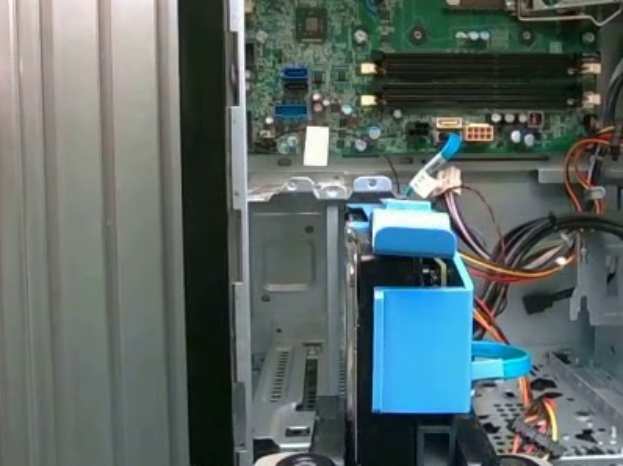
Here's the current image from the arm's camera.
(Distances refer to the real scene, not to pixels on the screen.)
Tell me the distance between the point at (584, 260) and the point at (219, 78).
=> About 25.6 cm, straight-line.
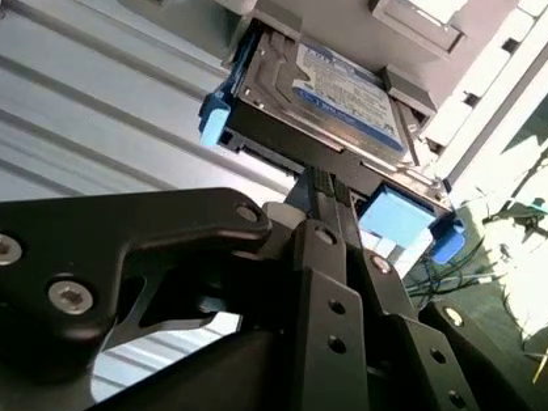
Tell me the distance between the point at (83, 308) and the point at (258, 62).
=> About 18.6 cm, straight-line.
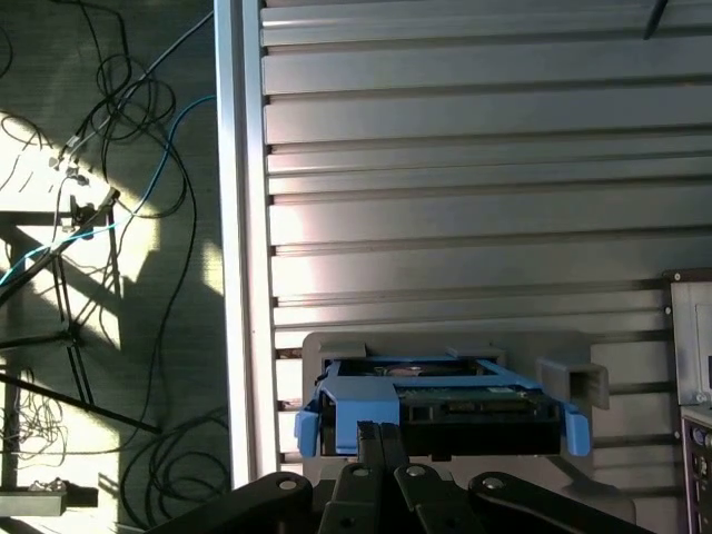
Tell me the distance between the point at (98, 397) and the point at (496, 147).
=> About 123.5 cm, straight-line.
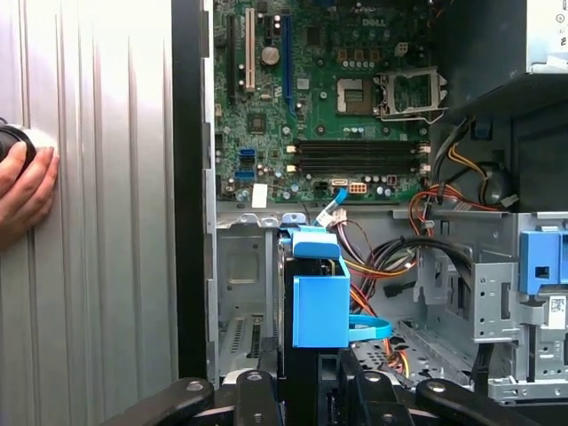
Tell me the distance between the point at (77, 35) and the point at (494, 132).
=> About 49.9 cm, straight-line.
